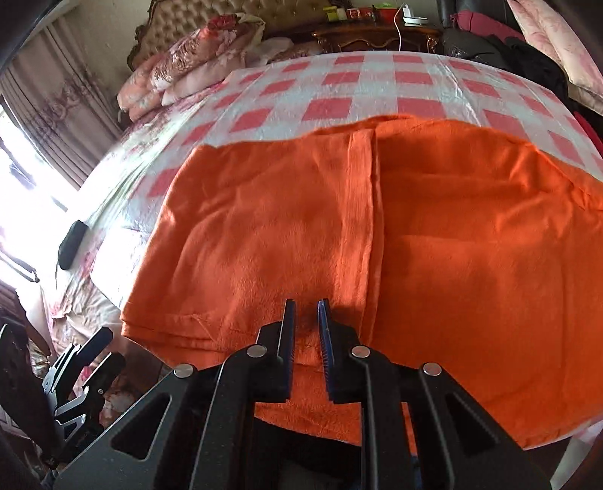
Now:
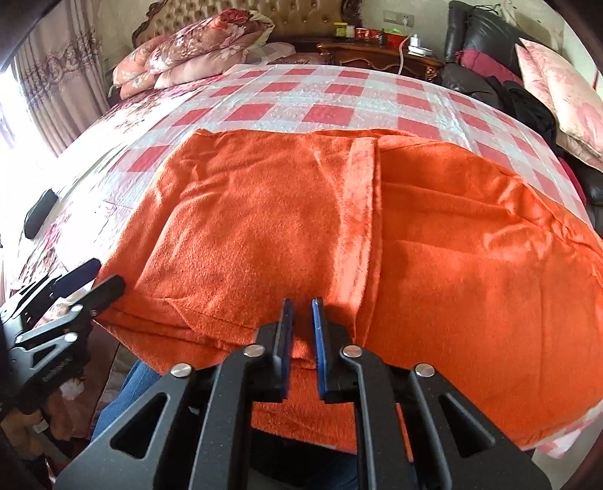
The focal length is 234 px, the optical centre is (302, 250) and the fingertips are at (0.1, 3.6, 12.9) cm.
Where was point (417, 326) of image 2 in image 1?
[424, 323]
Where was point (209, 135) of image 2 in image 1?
[213, 152]
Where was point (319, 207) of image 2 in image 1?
[321, 211]
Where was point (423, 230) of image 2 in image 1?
[427, 221]
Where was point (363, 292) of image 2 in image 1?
[366, 294]
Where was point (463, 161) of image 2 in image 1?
[466, 138]
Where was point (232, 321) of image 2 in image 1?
[246, 332]
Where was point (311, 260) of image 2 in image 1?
[314, 266]
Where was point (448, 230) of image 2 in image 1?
[454, 216]
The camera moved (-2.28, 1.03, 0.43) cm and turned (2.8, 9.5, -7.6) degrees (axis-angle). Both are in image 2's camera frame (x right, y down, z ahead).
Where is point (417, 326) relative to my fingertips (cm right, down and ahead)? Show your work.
Same point in image 1: (424, 323)
Lens distortion: noticeable, but triangulation still works here
Without the rotation = (424, 323) rotated by (-2.8, -9.5, 7.6) degrees = (369, 343)
Disparity in x = 369 - 417 = -48 px
Pixels from centre = 369 - 302 = 67 px
Depth = (focal length * move right - pixels from centre * move ahead) / disparity = (234 * (-2.28) - 67 * 0.43) / (-48) = (-533.52 - 28.81) / (-48) = -562.33 / (-48) = 11.7 cm
Right of the camera ≈ 6.6 cm
Down from the camera ≈ 4.4 cm
Offset = (right, down, depth) - fingertips = (6.6, 4.4, 11.7) - (0.1, 3.6, 12.9) = (6.5, 0.8, -1.2) cm
If I closed now, would that point be between the fingertips? no
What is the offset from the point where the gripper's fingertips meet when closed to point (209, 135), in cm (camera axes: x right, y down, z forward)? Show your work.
Same point in image 1: (213, 152)
Lens distortion: too large to triangulate
Depth ≈ 20.3 cm
Right of the camera ≈ -9.4 cm
Down from the camera ≈ -11.6 cm
Offset = (right, down, depth) - fingertips = (-9.4, -11.6, 20.3) - (0.1, 3.6, 12.9) = (-9.5, -15.2, 7.4) cm
If I closed now, would that point be between the fingertips? no
